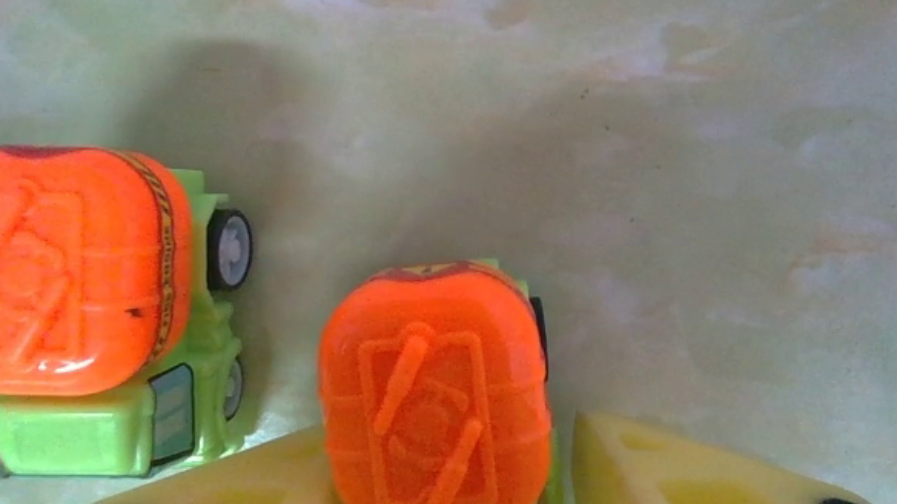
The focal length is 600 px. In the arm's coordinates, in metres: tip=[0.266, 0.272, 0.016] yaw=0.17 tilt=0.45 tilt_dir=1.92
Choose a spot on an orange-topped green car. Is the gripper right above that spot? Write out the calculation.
Orange-topped green car: at (433, 411)
Spot straight below the gripper: (471, 444)
Error right in the image ≈ -0.001 m
Error up in the image ≈ 0.015 m
Image right, in the arm's axes = (cos(yaw), sin(yaw)) = (cos(0.17), sin(0.17)) = (0.986, 0.169)
Image up, in the arm's axes = (-sin(yaw), cos(yaw)) = (-0.169, 0.986)
Move = error right · image right + error up · image up = -0.001 · (0.986, 0.169) + 0.015 · (-0.169, 0.986) = (-0.004, 0.015) m
New position = tip + move = (0.266, 0.272) + (-0.004, 0.015) = (0.262, 0.287) m
Length of the move = √((-0.004)² + 0.015²) = 0.016 m
Lined up (within 0.02 m)? 0.016 < 0.02, so yes
